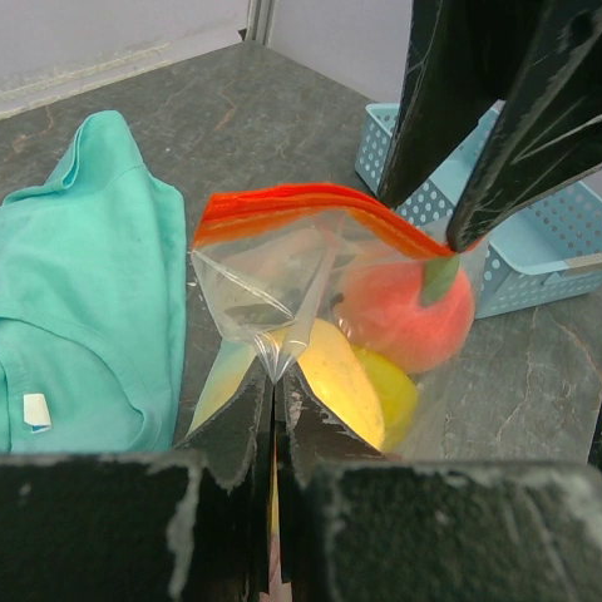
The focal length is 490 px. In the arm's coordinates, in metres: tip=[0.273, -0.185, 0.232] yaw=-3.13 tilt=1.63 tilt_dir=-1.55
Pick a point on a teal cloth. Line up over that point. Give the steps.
Teal cloth: at (50, 295)
Where the gripper would land: (225, 564)
Error right in the picture ≈ -0.153 m
Error up in the picture ≈ 0.181 m
Picture right, in the arm's axes = (cos(yaw), sin(yaw)) = (cos(-3.13), sin(-3.13)) = (-1.000, -0.012)
Picture up, in the arm's axes = (-sin(yaw), cos(yaw)) = (0.012, -1.000)
Move = error right * picture right + error up * picture up = -0.153 * (-1.000, -0.012) + 0.181 * (0.012, -1.000) = (0.155, -0.179) m
New position = tip + move = (0.273, -0.185) + (0.155, -0.179) = (0.428, -0.364) m
Length of the move = sqrt(0.155^2 + (-0.179)^2) = 0.237 m
Lined up already (within 0.02 m)? 0.237 >= 0.02, so no
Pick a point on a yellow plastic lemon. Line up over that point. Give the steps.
Yellow plastic lemon: at (395, 389)
Where the gripper would land: (225, 564)
Error right in the picture ≈ 0.077 m
Error up in the picture ≈ 0.052 m
Picture right, in the arm's axes = (cos(yaw), sin(yaw)) = (cos(-3.13), sin(-3.13)) = (-1.000, -0.012)
Picture up, in the arm's axes = (-sin(yaw), cos(yaw)) = (0.012, -1.000)
Move = error right * picture right + error up * picture up = 0.077 * (-1.000, -0.012) + 0.052 * (0.012, -1.000) = (-0.076, -0.053) m
New position = tip + move = (0.273, -0.185) + (-0.076, -0.053) = (0.197, -0.238) m
Length of the move = sqrt((-0.076)^2 + (-0.053)^2) = 0.093 m
Lined up already (within 0.02 m)? 0.093 >= 0.02, so no
